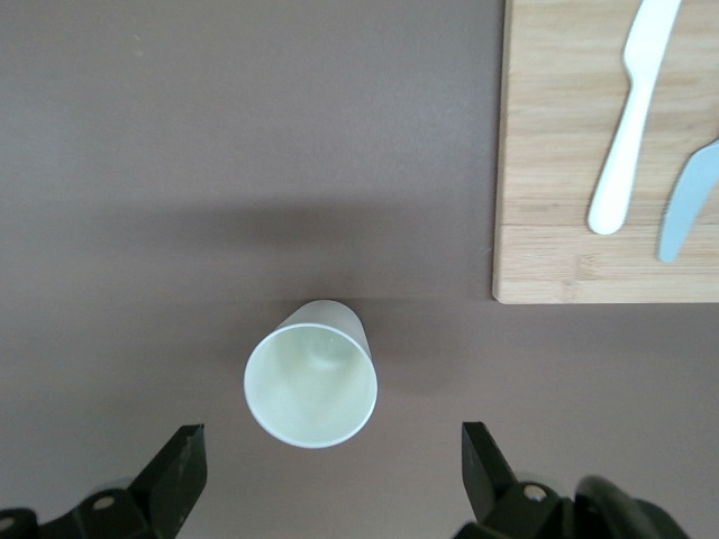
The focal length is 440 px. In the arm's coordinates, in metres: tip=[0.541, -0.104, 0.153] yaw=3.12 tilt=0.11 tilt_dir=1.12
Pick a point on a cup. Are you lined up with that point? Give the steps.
Cup: at (311, 385)
Spot straight below the gripper: (351, 325)
Gap right in the picture ≈ -0.029 m
Gap up in the picture ≈ -0.048 m
Picture right, in the arm's axes = (cos(yaw), sin(yaw)) = (cos(3.12), sin(3.12)) = (-1.000, 0.022)
Picture up, in the arm's axes = (-sin(yaw), cos(yaw)) = (-0.022, -1.000)
Move = gap right × picture right + gap up × picture up = -0.029 × (-1.000, 0.022) + (-0.048) × (-0.022, -1.000) = (0.030, 0.047) m
New position = tip + move = (0.541, -0.104) + (0.030, 0.047) = (0.571, -0.057) m
Distance to move = √(0.030² + 0.047²) = 0.056 m
Lined up (within 0.02 m)? 0.056 ≥ 0.02, so no
